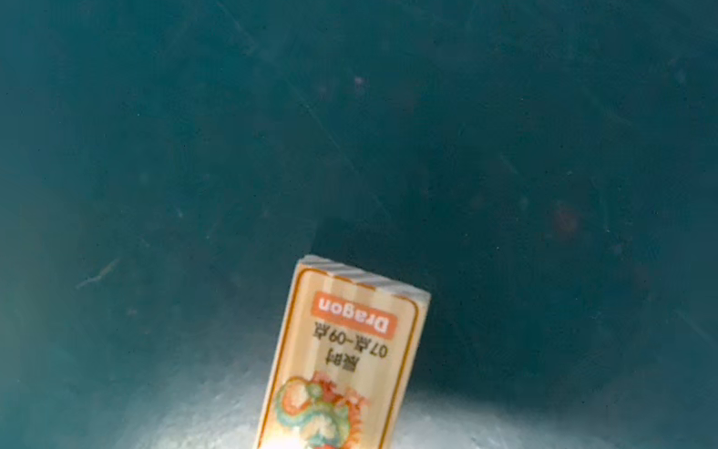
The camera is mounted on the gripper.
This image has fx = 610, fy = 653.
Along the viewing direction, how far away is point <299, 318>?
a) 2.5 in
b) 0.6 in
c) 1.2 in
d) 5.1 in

d

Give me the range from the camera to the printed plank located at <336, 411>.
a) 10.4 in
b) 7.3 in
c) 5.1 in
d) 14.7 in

c

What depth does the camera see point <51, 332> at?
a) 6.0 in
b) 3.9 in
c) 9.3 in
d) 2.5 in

a

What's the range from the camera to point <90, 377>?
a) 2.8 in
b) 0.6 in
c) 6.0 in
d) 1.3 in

c

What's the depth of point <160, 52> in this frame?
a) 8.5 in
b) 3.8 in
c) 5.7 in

c

